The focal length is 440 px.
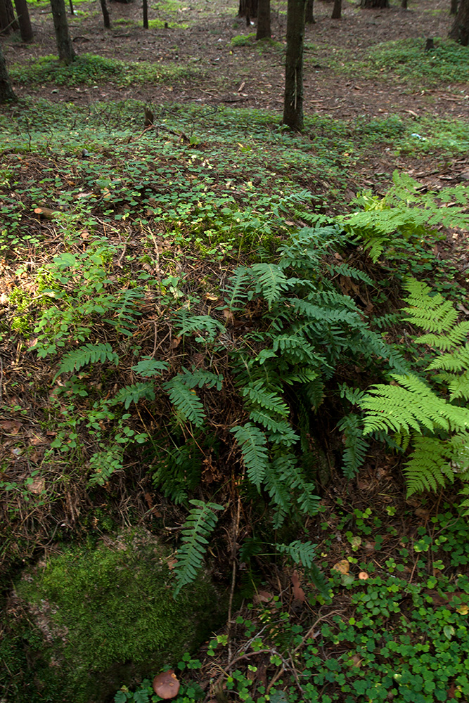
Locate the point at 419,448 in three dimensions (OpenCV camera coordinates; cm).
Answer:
(126, 67, 299)

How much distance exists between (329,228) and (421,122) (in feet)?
20.1

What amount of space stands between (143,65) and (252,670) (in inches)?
503

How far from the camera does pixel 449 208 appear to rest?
3637 millimetres

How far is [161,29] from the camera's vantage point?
15141 millimetres

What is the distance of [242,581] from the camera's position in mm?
2691

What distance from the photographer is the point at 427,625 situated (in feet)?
8.21

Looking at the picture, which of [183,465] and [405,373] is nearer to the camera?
[183,465]

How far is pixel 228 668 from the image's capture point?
2484 millimetres

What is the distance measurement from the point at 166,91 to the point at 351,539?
33.4ft

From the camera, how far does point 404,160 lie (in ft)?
20.6

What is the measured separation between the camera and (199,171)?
438cm

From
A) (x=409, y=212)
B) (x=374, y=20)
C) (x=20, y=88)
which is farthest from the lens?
(x=374, y=20)

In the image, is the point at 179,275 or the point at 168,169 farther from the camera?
the point at 168,169

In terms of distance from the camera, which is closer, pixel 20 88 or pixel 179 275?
pixel 179 275

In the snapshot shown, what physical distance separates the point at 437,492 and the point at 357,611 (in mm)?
961

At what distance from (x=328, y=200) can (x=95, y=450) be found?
338cm

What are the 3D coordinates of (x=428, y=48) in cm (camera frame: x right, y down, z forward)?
(543, -848, 1226)

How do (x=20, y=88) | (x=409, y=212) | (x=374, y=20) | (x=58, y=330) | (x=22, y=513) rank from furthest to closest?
(x=374, y=20), (x=20, y=88), (x=409, y=212), (x=58, y=330), (x=22, y=513)

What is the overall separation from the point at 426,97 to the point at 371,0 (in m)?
11.6

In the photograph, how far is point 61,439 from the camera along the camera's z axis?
8.72ft

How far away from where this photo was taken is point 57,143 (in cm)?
490

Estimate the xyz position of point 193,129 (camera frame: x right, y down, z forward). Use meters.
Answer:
(-0.60, -3.30, 6.48)
